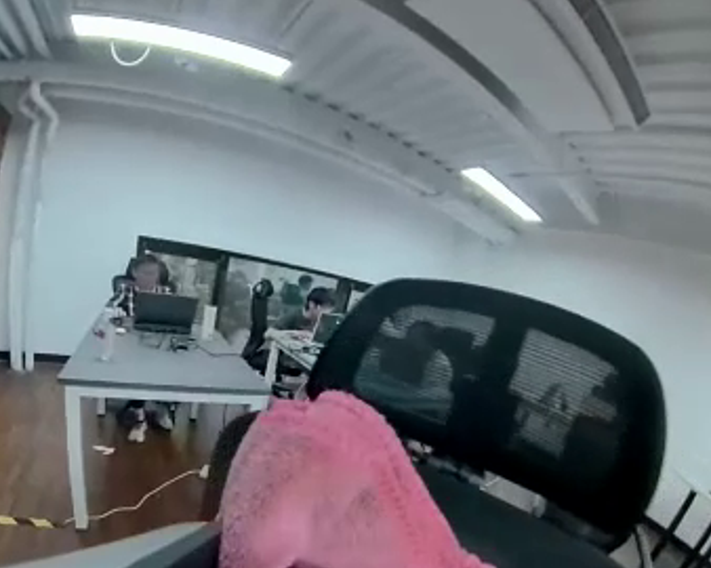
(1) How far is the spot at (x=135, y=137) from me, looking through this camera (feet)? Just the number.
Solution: 7.4
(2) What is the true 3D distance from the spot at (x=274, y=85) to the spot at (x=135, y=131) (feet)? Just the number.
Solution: 4.0
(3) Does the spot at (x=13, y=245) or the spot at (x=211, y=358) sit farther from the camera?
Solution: spot at (x=13, y=245)
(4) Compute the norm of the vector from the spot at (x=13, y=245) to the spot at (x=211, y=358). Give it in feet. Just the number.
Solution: 7.0
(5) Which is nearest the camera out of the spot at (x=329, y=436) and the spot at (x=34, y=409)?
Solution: spot at (x=329, y=436)
